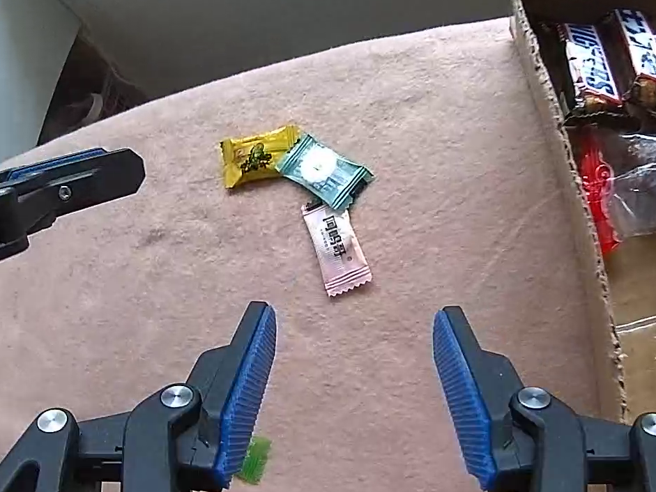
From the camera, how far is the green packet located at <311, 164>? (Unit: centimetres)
21.9 cm
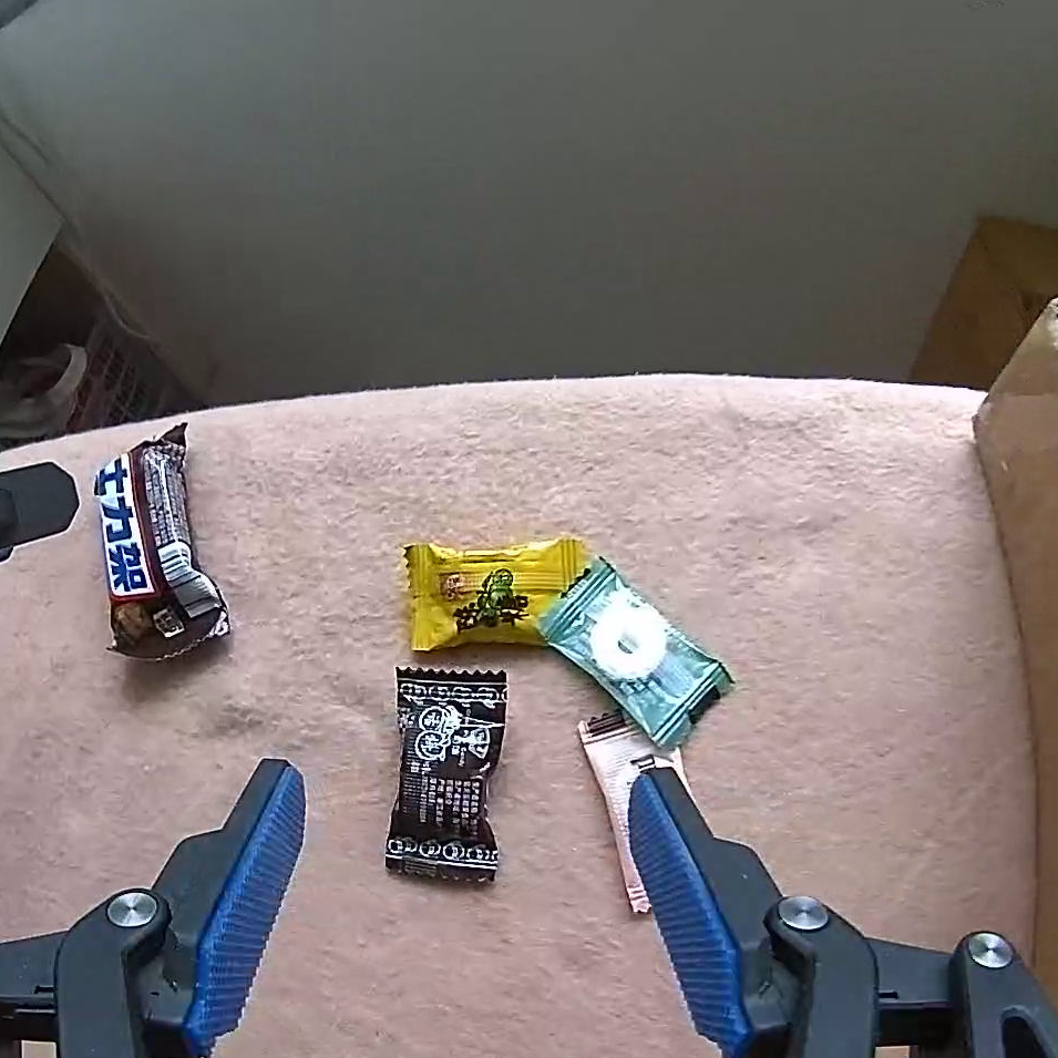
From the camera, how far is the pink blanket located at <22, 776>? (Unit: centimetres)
19.8 cm
